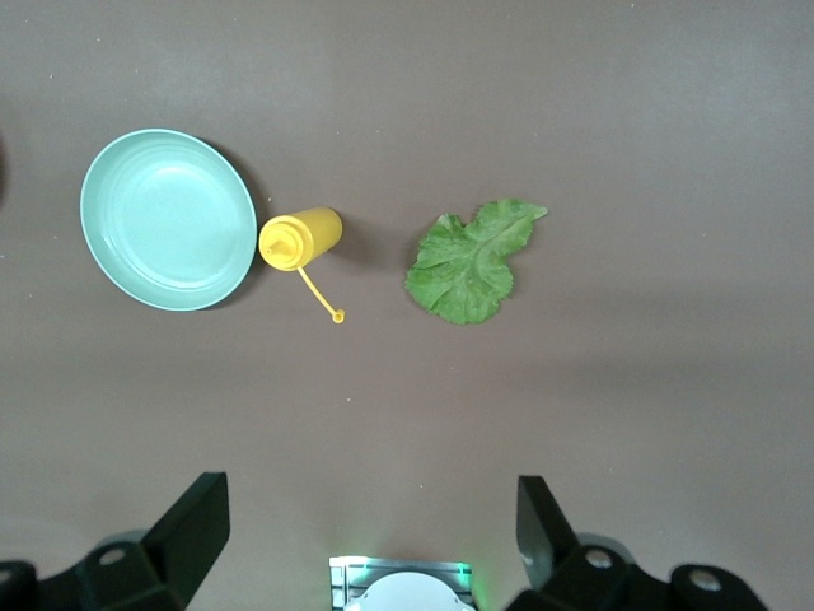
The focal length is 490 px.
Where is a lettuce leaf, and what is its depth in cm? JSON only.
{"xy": [469, 261], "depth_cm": 54.3}
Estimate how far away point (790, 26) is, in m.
0.473
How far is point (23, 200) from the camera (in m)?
0.567
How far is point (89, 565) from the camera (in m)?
0.101
